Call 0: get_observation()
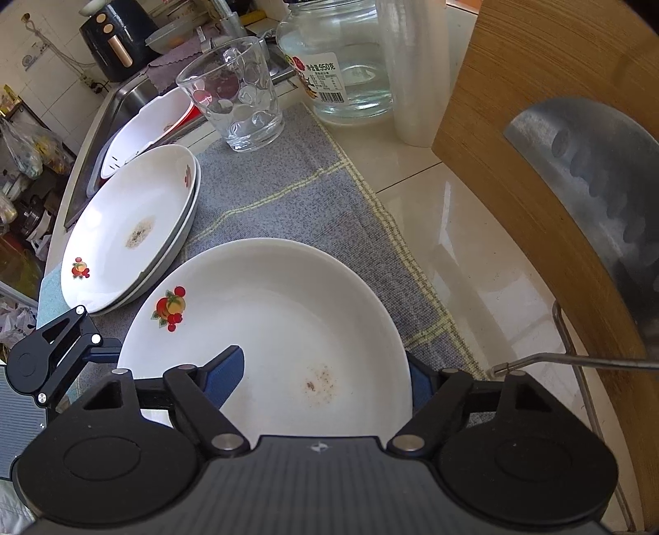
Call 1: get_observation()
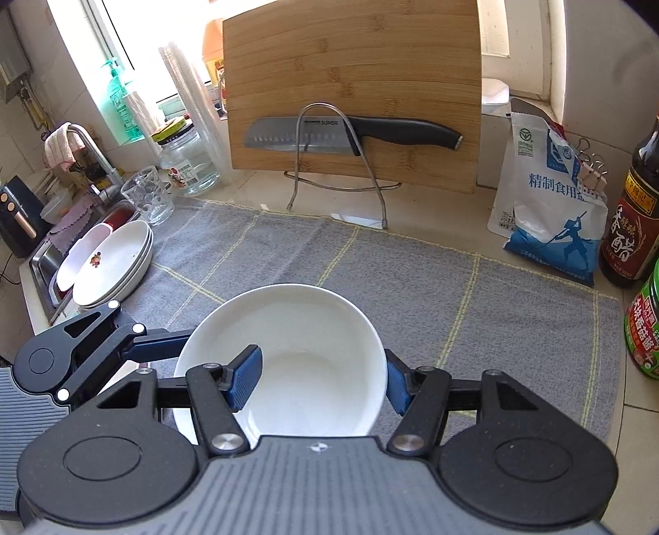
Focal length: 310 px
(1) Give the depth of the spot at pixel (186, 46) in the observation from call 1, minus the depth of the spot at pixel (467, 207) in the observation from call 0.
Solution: 15.2 cm
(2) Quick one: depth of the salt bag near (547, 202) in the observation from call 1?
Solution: 23.4 cm
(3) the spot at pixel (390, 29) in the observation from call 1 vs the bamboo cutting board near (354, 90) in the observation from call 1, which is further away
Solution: the bamboo cutting board near (354, 90) in the observation from call 1
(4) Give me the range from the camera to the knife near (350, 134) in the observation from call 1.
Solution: 31.0 cm
